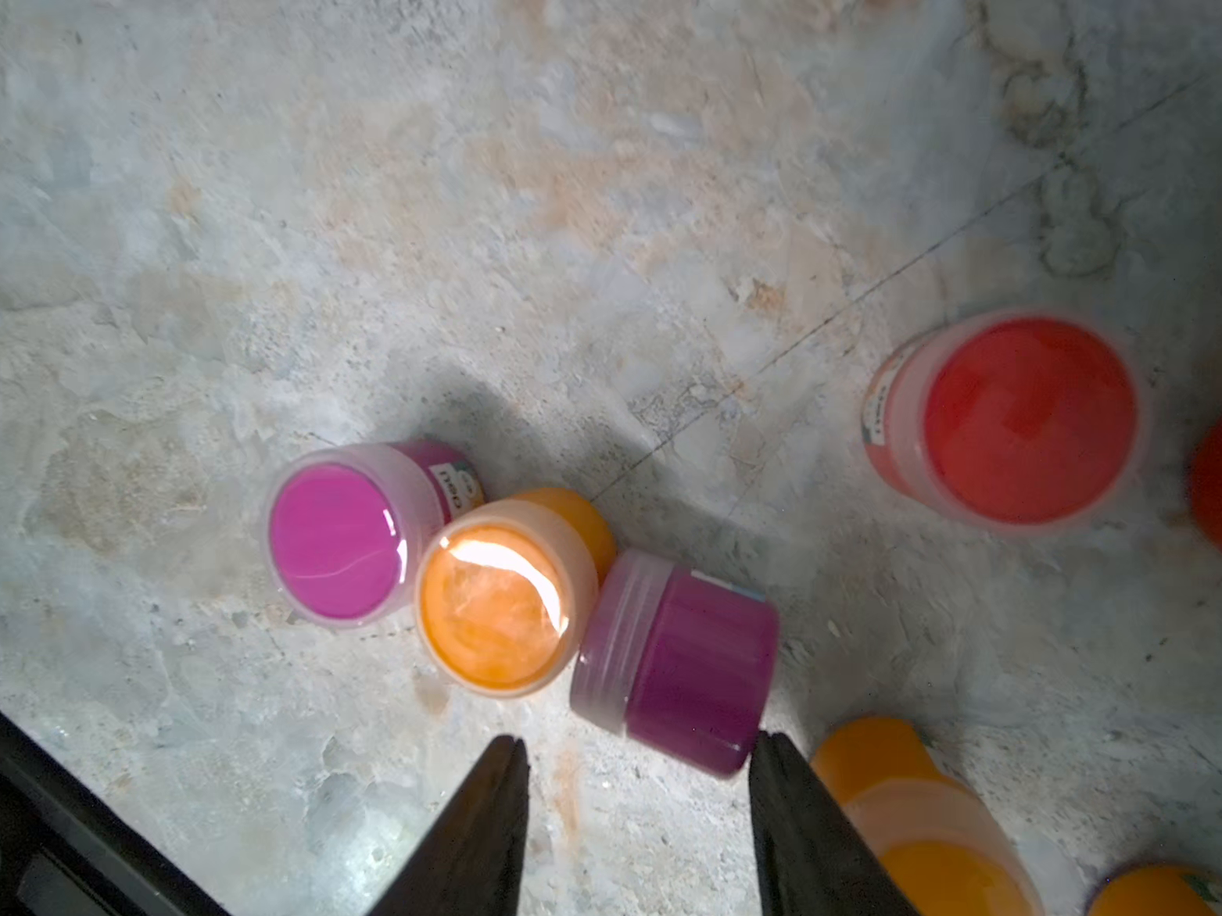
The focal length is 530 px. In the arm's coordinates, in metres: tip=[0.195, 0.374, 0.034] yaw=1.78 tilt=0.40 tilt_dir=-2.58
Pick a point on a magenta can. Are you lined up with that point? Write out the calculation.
Magenta can: at (677, 662)
Going straight down, the gripper lands at: (631, 755)
Error right in the image ≈ 0.009 m
Error up in the image ≈ 0.018 m
Image right, in the arm's axes = (cos(yaw), sin(yaw)) = (cos(1.78), sin(1.78)) = (-0.208, 0.978)
Image up, in the arm's axes = (-sin(yaw), cos(yaw)) = (-0.978, -0.208)
Move = error right × image right + error up × image up = 0.009 × (-0.208, 0.978) + 0.018 × (-0.978, -0.208) = (-0.019, 0.005) m
Goal = tip + move = (0.195, 0.374) + (-0.019, 0.005) = (0.176, 0.379) m
Distance to move = √((-0.019)² + 0.005²) = 0.01965 m
Lined up (within 0.02 m)? 0.01965 < 0.02, so yes
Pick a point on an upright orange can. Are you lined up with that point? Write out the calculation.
Upright orange can: at (494, 609)
Going straight down, the gripper lands at: (631, 755)
Error right in the image ≈ -0.025 m
Error up in the image ≈ 0.025 m
Image right, in the arm's axes = (cos(yaw), sin(yaw)) = (cos(1.78), sin(1.78)) = (-0.208, 0.978)
Image up, in the arm's axes = (-sin(yaw), cos(yaw)) = (-0.978, -0.208)
Move = error right × image right + error up × image up = -0.025 × (-0.208, 0.978) + 0.025 × (-0.978, -0.208) = (-0.019, -0.030) m
Goal = tip + move = (0.195, 0.374) + (-0.019, -0.030) = (0.176, 0.344) m
Distance to move = √((-0.019)² + (-0.030)²) = 0.036 m
Lined up (within 0.02 m)? 0.036 ≥ 0.02, so no
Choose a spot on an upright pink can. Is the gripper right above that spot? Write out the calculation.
Upright pink can: at (341, 541)
Going straight down, the gripper lands at: (631, 755)
Error right in the image ≈ -0.057 m
Error up in the image ≈ 0.036 m
Image right, in the arm's axes = (cos(yaw), sin(yaw)) = (cos(1.78), sin(1.78)) = (-0.208, 0.978)
Image up, in the arm's axes = (-sin(yaw), cos(yaw)) = (-0.978, -0.208)
Move = error right × image right + error up × image up = -0.057 × (-0.208, 0.978) + 0.036 × (-0.978, -0.208) = (-0.023, -0.063) m
Goal = tip + move = (0.195, 0.374) + (-0.023, -0.063) = (0.172, 0.311) m
Distance to move = √((-0.023)² + (-0.063)²) = 0.067 m
Lined up (within 0.02 m)? 0.067 ≥ 0.02, so no
